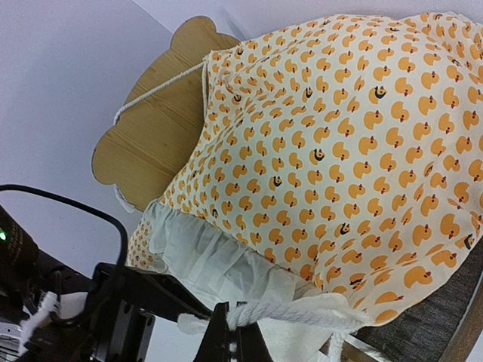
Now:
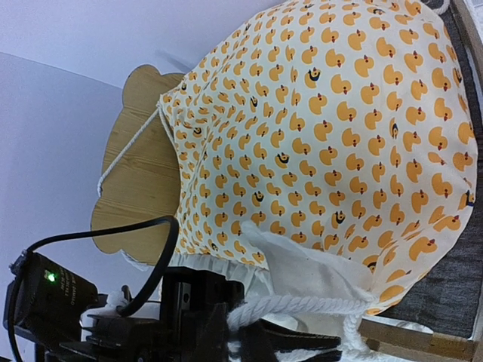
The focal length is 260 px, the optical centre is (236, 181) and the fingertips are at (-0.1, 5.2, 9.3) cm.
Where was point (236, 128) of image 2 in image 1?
[281, 110]
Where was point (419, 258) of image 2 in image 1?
[413, 286]
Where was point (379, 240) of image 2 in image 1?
[373, 261]
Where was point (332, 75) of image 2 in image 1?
[396, 100]
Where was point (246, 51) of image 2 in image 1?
[318, 44]
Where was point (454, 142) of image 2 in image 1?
[474, 202]
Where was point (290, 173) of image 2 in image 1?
[318, 172]
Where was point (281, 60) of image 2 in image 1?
[351, 66]
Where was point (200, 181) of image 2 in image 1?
[224, 145]
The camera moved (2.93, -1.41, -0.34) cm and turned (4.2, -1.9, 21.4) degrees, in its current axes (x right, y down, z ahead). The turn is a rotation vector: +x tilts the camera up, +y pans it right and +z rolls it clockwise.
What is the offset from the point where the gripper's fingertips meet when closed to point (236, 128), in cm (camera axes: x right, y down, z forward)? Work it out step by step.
Match in image 1: (281, 110)
Lens distortion: small
Corrected for the turn = (281, 110) rotated by (-4.2, 1.9, -21.4) degrees = (264, 117)
Shift in x = 264 − 236 = 28 px
Pixels from centre = 264 − 236 = 28 px
Depth = (focal length × move right − pixels from centre × move ahead) ÷ shift = (260 × 2.93 − 28 × (-0.34)) ÷ 28 = (761.8 − (-9.52)) ÷ 28 = 771.32 ÷ 28 = 27.5 cm
Right of the camera = (x − centre x) × depth ÷ focal length = (236 − 236) × 27.5 ÷ 260 = 0.0 cm
Down from the camera = (y − centre y) × depth ÷ focal length = (128 − 181) × 27.5 ÷ 260 = -5.6 cm
Offset = (right, down, depth) − fingertips = (0.0, -5.6, 27.5) − (-0.1, 5.2, 9.3) = (0.1, -10.8, 18.2) cm
Between the fingers? no
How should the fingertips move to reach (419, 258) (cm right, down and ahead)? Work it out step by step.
Match in image 1: (413, 286)
Lens distortion: too large to triangulate
Depth by eye ≈ 13.9 cm
Right of the camera ≈ 12.3 cm
Down from the camera ≈ 5.1 cm
Offset = (right, down, depth) − fingertips = (12.3, 5.1, 13.9) − (-0.1, 5.2, 9.3) = (12.4, -0.1, 4.6) cm
Between the fingers? no
